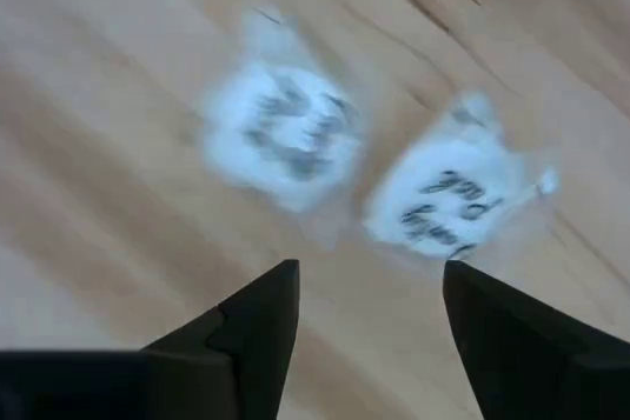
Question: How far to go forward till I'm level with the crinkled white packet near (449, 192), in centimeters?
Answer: 7.8 centimeters

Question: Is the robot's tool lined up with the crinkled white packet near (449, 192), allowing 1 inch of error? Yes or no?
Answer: No

